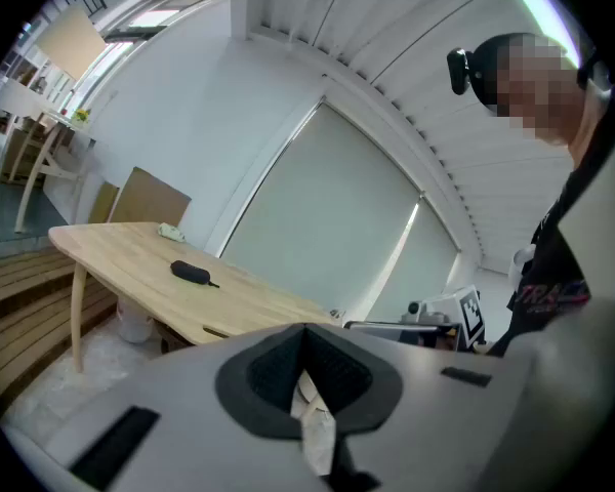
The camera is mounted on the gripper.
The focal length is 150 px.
lens-to-point 321,107 distance (m) = 1.2
lens-to-point 397,229 distance (m) = 1.7
lens-to-point 305,146 distance (m) = 1.3
lens-to-point 312,240 distance (m) = 1.4
